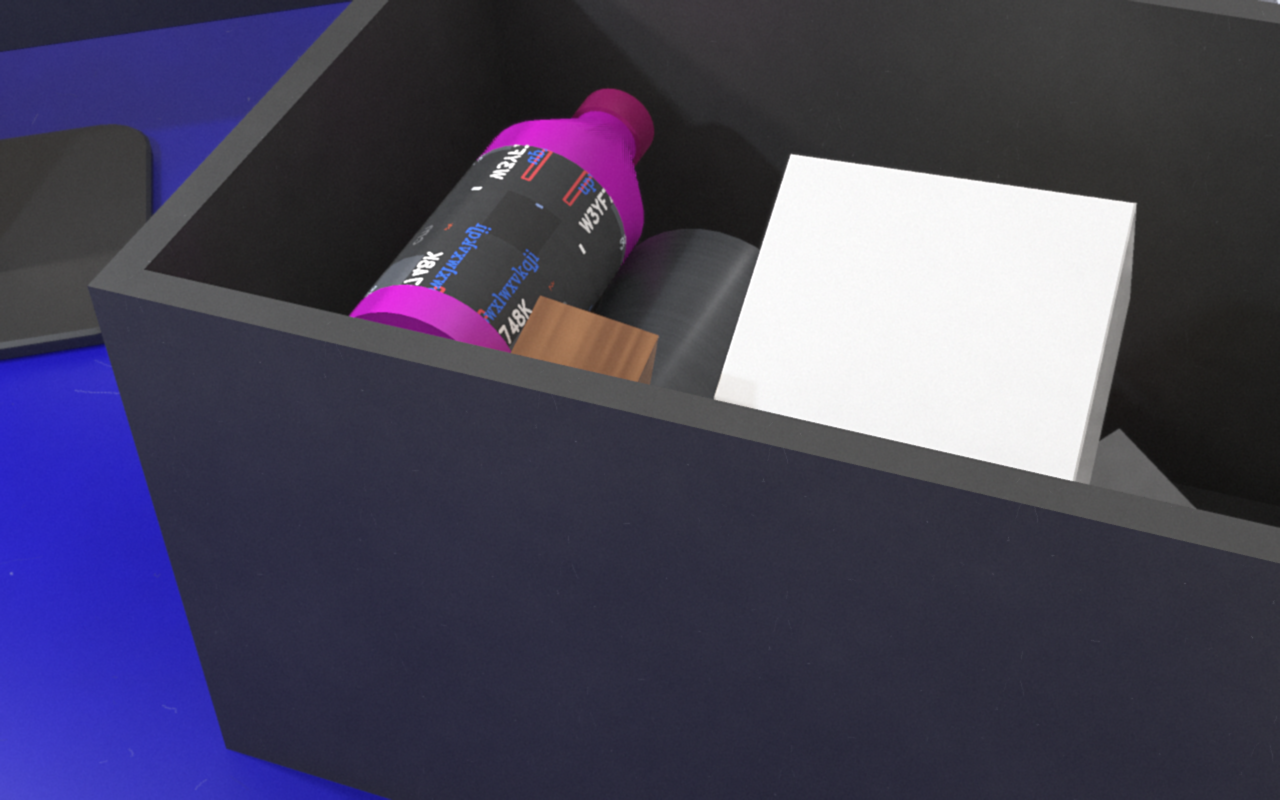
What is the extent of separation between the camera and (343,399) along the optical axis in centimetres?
64.4

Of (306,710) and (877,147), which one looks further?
(877,147)

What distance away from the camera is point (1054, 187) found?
80.1cm

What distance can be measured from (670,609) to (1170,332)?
0.275 m

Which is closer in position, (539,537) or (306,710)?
(539,537)

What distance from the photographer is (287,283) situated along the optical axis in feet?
2.448

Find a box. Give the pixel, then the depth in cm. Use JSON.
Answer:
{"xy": [937, 313], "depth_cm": 68.9}

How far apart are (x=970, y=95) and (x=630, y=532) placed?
249 mm

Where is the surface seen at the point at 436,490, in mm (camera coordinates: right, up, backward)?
(-61, -27, -655)

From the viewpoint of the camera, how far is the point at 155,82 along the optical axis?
114.7 centimetres

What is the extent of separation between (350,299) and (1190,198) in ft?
1.005

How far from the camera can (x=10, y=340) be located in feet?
3.202

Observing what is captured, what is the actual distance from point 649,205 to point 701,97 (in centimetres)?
6.3

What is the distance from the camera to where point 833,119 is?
2.692 ft

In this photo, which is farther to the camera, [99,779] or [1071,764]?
[99,779]

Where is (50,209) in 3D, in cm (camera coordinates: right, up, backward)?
(-28.6, 9.2, -105.0)

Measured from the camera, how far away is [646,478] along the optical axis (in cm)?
61.4

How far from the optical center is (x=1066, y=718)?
24.00 inches
